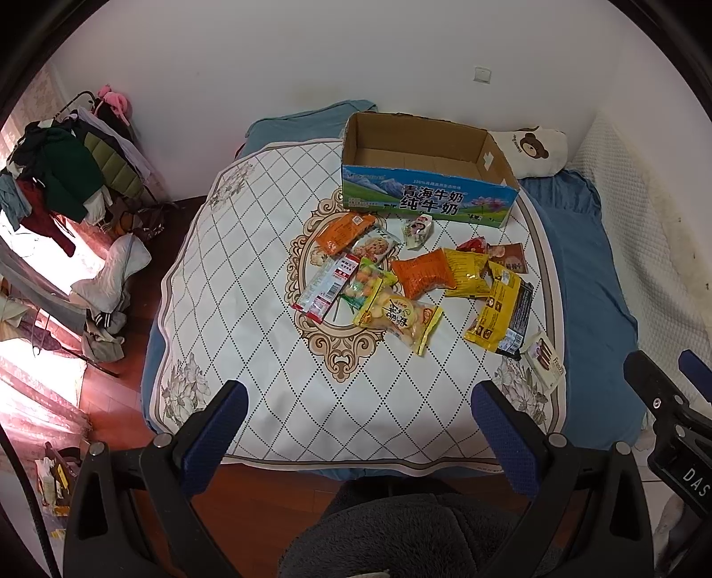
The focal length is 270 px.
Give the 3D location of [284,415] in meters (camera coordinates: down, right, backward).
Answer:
(0.166, -0.109, -0.362)

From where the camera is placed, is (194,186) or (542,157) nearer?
(542,157)

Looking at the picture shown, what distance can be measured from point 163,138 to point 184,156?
0.211 metres

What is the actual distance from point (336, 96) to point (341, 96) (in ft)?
0.092

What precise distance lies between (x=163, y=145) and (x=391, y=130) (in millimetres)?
1618

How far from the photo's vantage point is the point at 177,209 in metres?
1.643

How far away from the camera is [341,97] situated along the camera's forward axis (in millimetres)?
1046

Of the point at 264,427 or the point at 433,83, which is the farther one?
the point at 433,83

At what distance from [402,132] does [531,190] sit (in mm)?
806

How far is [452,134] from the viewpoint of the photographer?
18.57 inches

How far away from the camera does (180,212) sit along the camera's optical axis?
1630 mm

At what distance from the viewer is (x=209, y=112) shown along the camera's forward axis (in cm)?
105.7

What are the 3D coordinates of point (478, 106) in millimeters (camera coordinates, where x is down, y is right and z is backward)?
(-953, 582, -980)

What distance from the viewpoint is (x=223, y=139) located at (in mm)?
1234

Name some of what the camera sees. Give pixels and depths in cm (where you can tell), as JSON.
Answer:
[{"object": "yellow candy bag", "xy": [401, 317]}, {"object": "long yellow-and-black pack", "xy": [501, 311]}, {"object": "white patterned cloth", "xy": [249, 276]}, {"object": "empty cardboard milk box", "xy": [427, 171]}, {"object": "orange bag", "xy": [423, 272]}, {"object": "wooden floor", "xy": [139, 326], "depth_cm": 127.0}]

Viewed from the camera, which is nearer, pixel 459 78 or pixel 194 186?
pixel 459 78

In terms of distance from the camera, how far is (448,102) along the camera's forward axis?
1.005m

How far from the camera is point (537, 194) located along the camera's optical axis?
91.9 cm
